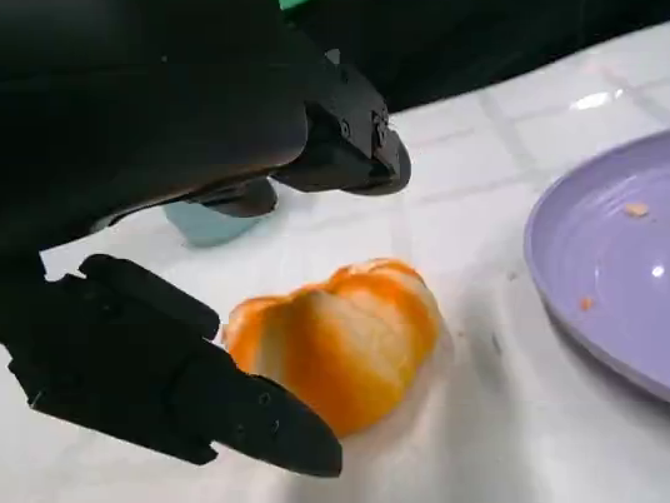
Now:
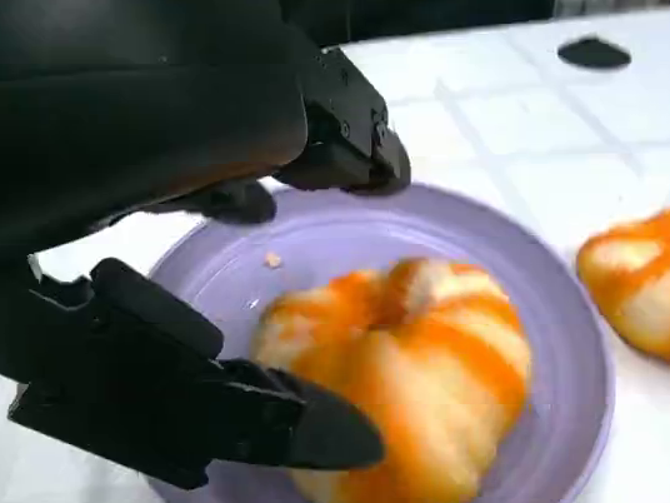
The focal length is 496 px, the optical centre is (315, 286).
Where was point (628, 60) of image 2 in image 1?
out of view
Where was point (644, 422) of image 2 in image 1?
out of view
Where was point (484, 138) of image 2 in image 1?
out of view
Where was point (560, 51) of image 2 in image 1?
out of view
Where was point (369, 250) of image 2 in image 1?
out of view
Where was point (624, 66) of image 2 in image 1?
out of view
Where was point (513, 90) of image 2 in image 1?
out of view
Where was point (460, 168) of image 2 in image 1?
out of view
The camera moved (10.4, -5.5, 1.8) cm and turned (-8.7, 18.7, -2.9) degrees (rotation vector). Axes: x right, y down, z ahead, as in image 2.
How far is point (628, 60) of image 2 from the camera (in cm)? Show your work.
In image 1: out of view, so can't triangulate
Depth ≈ 41.4 cm
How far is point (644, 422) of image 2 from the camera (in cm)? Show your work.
In image 1: out of view, so can't triangulate
Depth ≈ 19.6 cm
